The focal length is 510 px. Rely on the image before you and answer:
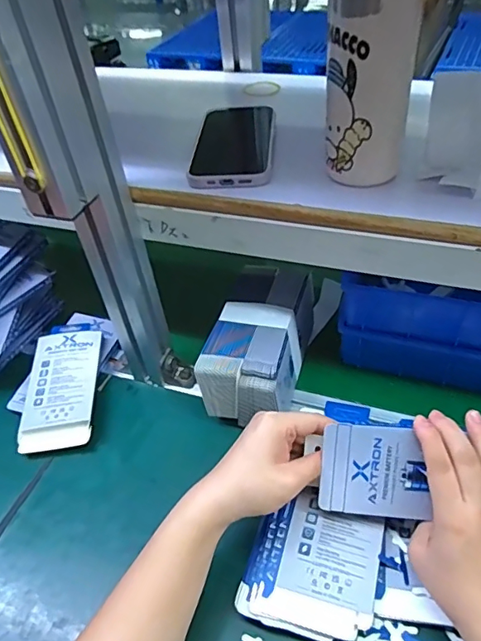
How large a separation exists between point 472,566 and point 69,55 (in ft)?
1.509

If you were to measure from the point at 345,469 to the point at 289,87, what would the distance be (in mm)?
452

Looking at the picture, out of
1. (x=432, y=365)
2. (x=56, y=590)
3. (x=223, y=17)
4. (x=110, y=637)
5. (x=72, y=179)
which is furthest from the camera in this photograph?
(x=223, y=17)

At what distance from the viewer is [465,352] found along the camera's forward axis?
50.9cm

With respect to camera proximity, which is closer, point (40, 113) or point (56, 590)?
point (40, 113)

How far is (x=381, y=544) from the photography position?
0.413 metres

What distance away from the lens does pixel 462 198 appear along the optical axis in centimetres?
41.6

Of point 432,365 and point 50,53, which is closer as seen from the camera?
point 50,53

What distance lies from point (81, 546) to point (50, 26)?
1.386ft

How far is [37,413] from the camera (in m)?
0.552

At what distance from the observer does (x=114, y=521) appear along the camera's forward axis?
0.485m

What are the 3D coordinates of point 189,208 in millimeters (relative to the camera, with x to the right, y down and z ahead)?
(-45, -100, 463)

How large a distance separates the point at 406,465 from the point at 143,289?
0.304 metres

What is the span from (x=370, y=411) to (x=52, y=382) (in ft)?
1.170

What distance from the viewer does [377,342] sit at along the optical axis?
21.51 inches

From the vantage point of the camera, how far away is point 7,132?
0.362 m

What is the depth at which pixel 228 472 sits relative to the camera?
1.276ft

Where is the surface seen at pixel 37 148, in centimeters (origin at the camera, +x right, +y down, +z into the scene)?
(-14.2, -12.0, 36.8)

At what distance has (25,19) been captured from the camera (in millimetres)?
331

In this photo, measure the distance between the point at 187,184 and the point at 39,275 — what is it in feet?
0.918

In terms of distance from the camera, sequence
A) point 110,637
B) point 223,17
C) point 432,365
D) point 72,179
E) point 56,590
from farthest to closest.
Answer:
point 223,17 > point 432,365 > point 56,590 > point 72,179 > point 110,637

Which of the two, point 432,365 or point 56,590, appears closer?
point 56,590

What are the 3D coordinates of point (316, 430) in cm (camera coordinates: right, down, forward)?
(6.3, 9.1, 41.0)
